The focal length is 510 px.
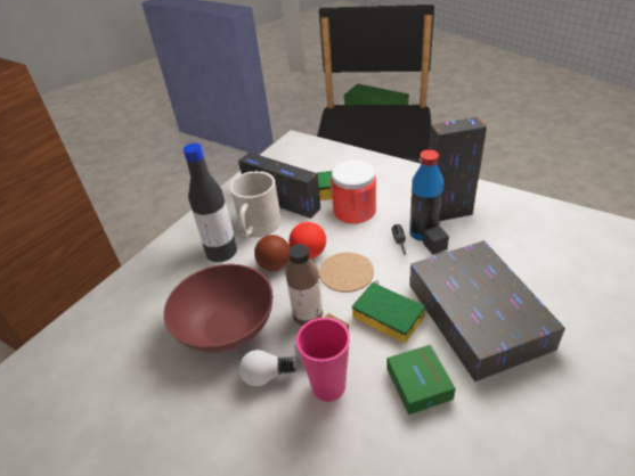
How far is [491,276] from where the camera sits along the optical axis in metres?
0.800

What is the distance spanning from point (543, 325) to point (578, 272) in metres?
0.201

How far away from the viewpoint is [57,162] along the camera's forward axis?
1.583 metres

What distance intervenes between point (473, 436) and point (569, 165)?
2.150m

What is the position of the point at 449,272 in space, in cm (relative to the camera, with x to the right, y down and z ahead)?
(21.5, 5.6, 81.3)

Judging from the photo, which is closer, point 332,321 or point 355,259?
point 332,321

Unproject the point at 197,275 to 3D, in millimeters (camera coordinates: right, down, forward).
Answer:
(-201, 62, 855)

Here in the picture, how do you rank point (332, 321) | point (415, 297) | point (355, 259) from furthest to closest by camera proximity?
point (355, 259) > point (415, 297) > point (332, 321)

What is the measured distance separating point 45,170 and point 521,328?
143.6 centimetres

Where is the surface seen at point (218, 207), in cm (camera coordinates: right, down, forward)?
(-17.2, -5.2, 88.3)

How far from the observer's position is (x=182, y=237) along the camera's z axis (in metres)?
1.021

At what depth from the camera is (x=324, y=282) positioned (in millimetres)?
889

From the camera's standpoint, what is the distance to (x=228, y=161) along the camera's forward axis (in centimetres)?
271.7

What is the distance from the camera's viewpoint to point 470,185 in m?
0.947

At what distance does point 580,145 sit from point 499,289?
2166mm

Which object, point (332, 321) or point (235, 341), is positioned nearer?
point (332, 321)

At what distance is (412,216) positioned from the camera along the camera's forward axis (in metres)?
0.935

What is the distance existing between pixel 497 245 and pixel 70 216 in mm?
1369

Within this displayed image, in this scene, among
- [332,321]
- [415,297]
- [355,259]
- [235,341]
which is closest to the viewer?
[332,321]

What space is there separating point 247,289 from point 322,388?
0.244 meters

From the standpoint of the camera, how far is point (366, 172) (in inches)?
38.00

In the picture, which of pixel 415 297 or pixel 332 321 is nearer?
pixel 332 321

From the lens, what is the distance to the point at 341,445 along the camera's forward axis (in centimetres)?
67.0
